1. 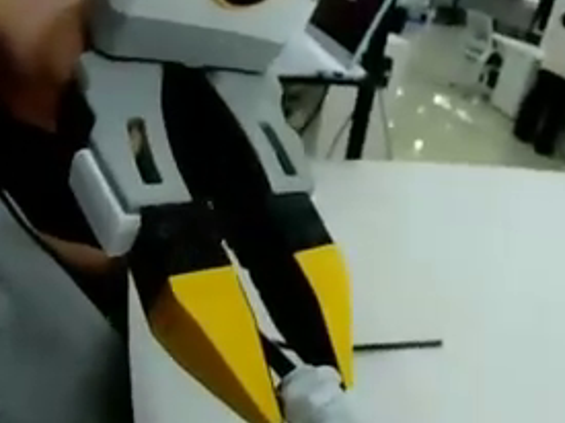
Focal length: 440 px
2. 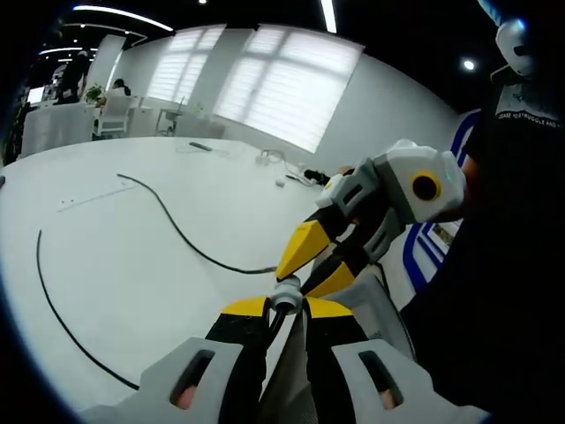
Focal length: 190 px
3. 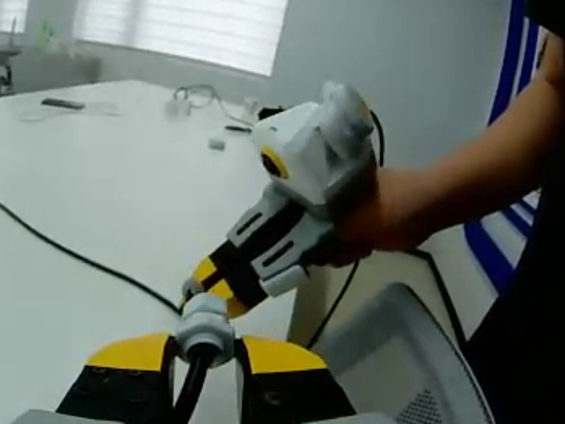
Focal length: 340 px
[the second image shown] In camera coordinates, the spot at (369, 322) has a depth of 231 mm.
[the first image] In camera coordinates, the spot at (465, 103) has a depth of 3951 mm.
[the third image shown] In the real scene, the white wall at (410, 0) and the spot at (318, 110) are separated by 2347 mm, point to point.
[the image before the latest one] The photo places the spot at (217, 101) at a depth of 2461 mm.
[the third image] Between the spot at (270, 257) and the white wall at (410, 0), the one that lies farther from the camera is the white wall at (410, 0).
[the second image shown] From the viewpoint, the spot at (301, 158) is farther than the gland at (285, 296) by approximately 2271 mm.
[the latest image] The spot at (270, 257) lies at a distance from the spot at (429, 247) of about 2695 mm.
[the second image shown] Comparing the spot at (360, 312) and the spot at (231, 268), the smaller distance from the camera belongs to the spot at (360, 312).
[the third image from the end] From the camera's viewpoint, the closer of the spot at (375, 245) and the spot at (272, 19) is the spot at (272, 19).
